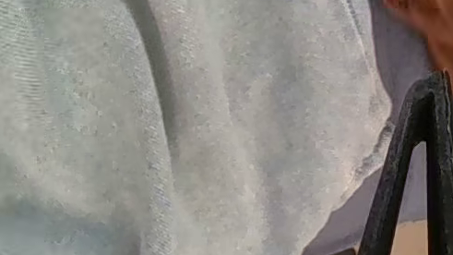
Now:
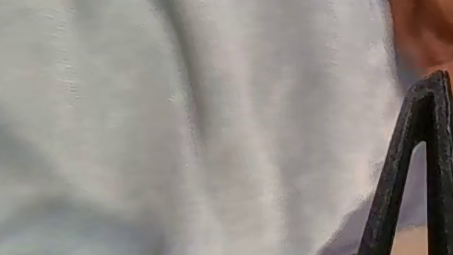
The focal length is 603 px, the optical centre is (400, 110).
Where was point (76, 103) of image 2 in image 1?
[37, 102]
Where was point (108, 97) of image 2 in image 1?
[72, 94]
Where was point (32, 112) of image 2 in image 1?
out of view
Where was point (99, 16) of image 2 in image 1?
[61, 9]
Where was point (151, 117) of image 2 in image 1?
[120, 115]
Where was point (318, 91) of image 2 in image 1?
[298, 85]
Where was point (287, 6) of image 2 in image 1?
out of view
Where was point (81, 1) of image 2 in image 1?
out of view
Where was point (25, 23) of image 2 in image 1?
out of view
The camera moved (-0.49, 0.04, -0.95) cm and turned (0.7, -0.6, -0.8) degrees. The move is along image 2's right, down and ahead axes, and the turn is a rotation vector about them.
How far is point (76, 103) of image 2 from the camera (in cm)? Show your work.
Same point in image 1: (37, 102)
Lens distortion: small
Without the rotation = (37, 102) rotated by (-0.7, 0.6, 0.8) degrees = (46, 104)
Shift in x = 46 - 76 = -30 px
Pixels from centre = 46 - 400 = -354 px
Depth = (focal length * move right - pixels from centre * move ahead) / shift = (603 * (-0.49) - (-354) * (-0.95)) / (-30) = (-295.47 - 336.3) / (-30) = -631.77 / (-30) = 21.1 cm
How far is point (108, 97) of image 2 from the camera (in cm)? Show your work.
Same point in image 1: (72, 94)
Lens distortion: small
Without the rotation = (72, 94) rotated by (-0.7, 0.6, 0.8) degrees = (80, 97)
Shift in x = 80 - 108 = -28 px
Pixels from centre = 80 - 400 = -320 px
Depth = (focal length * move right - pixels from centre * move ahead) / shift = (603 * (-0.49) - (-320) * (-0.95)) / (-28) = (-295.47 - 304) / (-28) = -599.47 / (-28) = 21.4 cm
